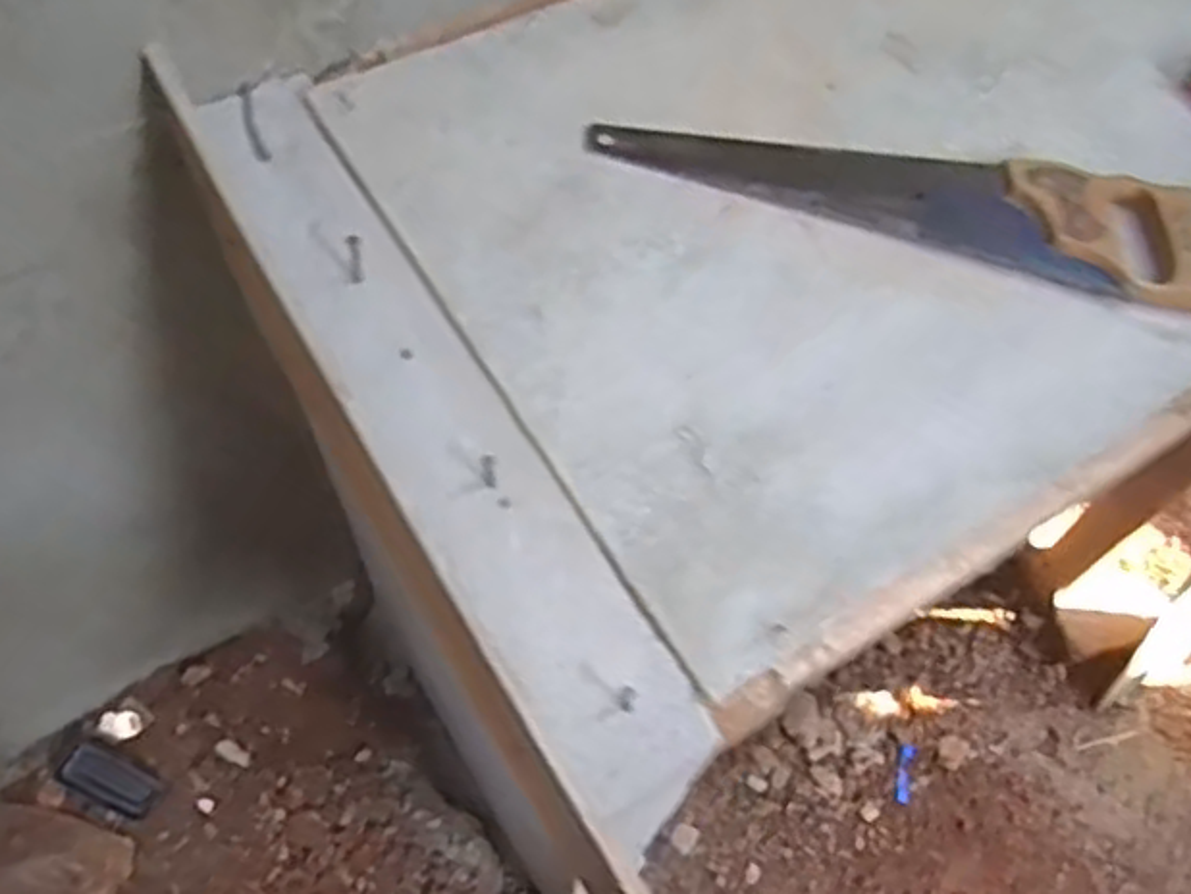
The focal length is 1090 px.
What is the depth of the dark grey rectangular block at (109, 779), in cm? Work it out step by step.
Edges: (67, 754), (154, 804)
Physical span ~ 11.0 cm
Span in the image = sqrt((154 - 67)**2 + (804 - 754)**2) = 100 px
Depth = focal length * physical span / span in the image = 1090 * 11.0 / 100 = 119.9 cm
